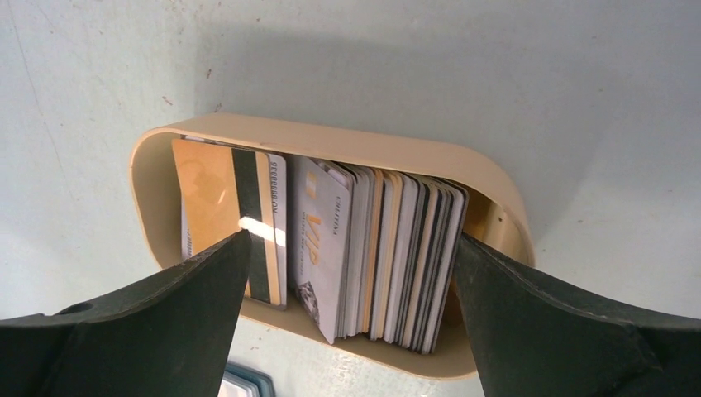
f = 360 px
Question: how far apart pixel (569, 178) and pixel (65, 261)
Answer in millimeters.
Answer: Approximately 404 millimeters.

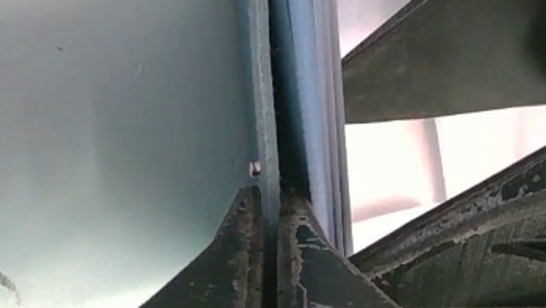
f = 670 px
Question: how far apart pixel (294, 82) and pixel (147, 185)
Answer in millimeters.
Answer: Approximately 49 millimeters.

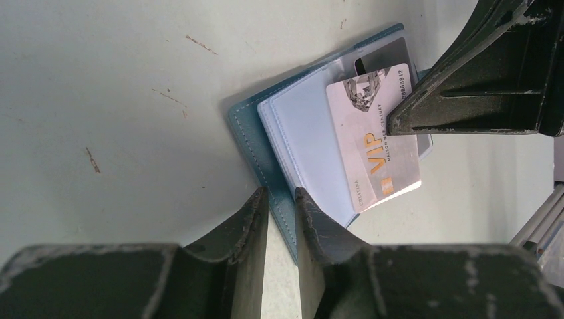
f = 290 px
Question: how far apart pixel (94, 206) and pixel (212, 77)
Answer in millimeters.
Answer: Approximately 74 millimeters.

